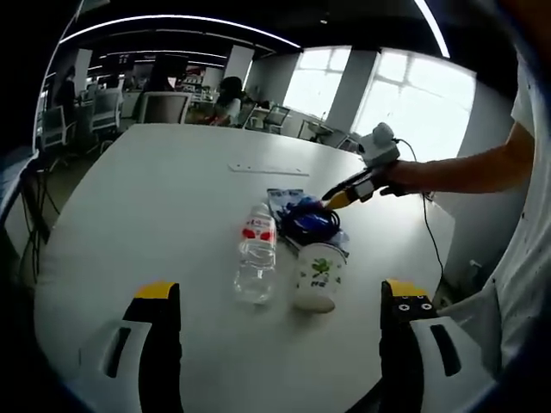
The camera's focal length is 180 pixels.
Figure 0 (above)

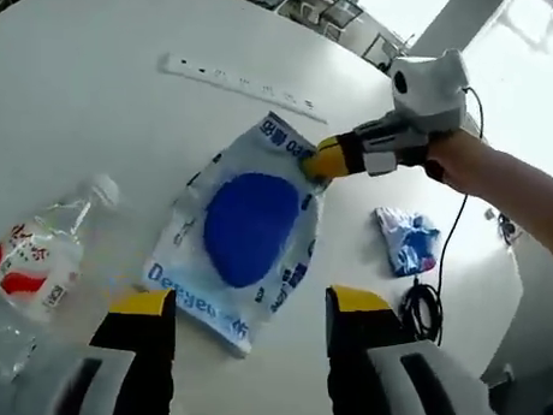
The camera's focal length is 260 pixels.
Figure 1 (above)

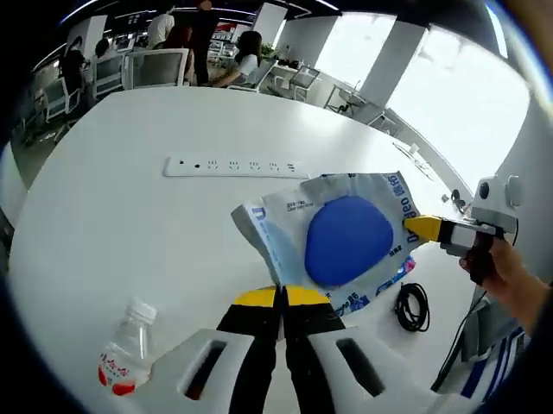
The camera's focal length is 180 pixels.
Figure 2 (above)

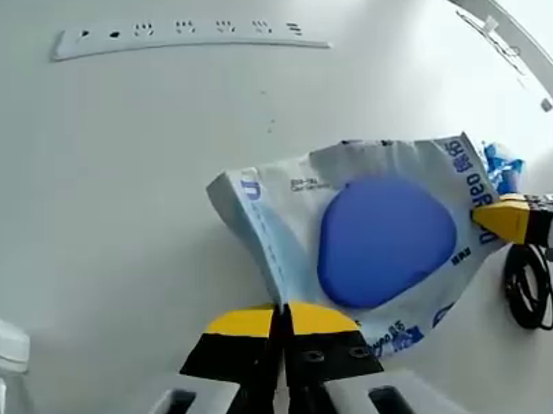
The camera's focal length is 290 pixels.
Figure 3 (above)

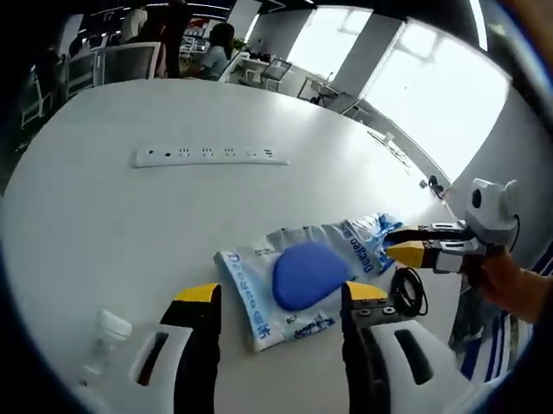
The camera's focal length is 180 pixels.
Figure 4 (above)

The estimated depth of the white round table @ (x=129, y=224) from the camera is 159 mm.
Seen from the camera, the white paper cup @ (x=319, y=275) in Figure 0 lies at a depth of 213 mm.
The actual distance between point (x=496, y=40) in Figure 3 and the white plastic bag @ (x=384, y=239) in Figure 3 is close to 1474 mm.
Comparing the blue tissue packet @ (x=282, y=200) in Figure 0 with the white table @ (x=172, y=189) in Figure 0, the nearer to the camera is the white table.
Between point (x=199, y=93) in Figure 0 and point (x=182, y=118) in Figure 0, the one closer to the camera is point (x=182, y=118) in Figure 0.
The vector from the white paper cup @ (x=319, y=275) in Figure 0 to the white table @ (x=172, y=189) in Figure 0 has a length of 342 mm.
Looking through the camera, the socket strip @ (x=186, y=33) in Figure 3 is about 232 mm away.
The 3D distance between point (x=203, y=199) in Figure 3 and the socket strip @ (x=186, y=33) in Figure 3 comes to 178 mm.
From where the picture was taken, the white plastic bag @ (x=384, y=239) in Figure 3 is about 158 mm away.
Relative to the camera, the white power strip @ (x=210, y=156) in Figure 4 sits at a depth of 291 mm.
